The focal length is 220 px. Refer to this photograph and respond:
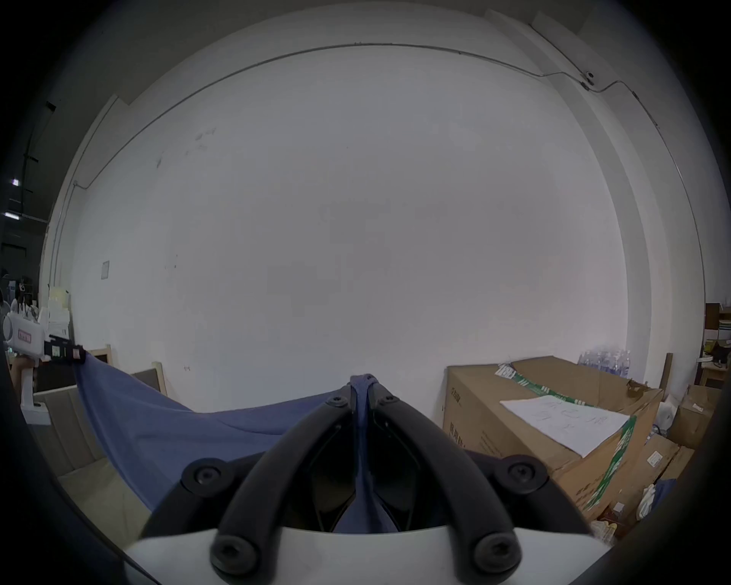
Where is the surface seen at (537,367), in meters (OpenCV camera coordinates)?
(0.662, 0.287, 0.628)

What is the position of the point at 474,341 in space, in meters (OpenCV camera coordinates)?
(0.430, 0.192, 0.770)

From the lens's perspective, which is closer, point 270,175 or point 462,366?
point 462,366

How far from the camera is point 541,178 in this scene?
0.773 metres

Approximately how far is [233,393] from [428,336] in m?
0.881

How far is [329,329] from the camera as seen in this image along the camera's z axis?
31.26 inches

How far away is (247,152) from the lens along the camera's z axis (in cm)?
85.0

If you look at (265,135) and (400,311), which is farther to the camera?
(265,135)

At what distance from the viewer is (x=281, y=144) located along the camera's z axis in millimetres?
844

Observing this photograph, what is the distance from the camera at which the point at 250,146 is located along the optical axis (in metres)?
0.852

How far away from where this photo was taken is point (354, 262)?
80.1cm

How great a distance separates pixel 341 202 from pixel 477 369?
83.5 centimetres

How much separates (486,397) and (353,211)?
77.8cm

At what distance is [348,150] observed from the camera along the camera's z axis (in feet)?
2.707

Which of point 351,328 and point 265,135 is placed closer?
point 351,328

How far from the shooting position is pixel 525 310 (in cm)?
76.2

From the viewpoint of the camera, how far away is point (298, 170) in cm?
83.1

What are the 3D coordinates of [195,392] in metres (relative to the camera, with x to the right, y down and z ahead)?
(-0.863, 0.503, 0.796)

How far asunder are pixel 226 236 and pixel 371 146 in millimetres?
764

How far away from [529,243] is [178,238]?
5.635 ft

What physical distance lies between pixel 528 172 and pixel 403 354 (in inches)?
42.58
